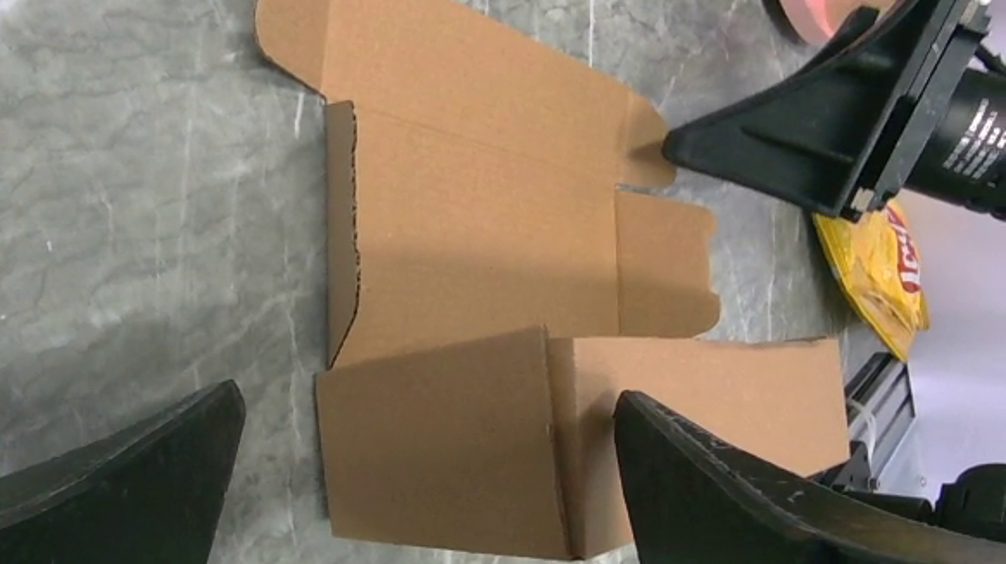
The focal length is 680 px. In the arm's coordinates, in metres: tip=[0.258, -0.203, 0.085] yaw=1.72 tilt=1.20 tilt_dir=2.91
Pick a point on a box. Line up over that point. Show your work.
Box: at (509, 288)
Going straight down, the gripper lands at: (261, 409)
Error right in the image ≈ 0.109 m
Error up in the image ≈ 0.053 m
Image right, in the arm's axes = (cos(yaw), sin(yaw)) = (cos(1.72), sin(1.72)) = (-0.149, 0.989)
Image up, in the arm's axes = (-sin(yaw), cos(yaw)) = (-0.989, -0.149)
Move = error right · image right + error up · image up = 0.109 · (-0.149, 0.989) + 0.053 · (-0.989, -0.149) = (-0.069, 0.100) m
New position = tip + move = (0.258, -0.203) + (-0.069, 0.100) = (0.189, -0.103) m
Distance to move = √((-0.069)² + 0.100²) = 0.121 m
Lined up before the move (within 0.02 m)? 0.121 ≥ 0.02, so no
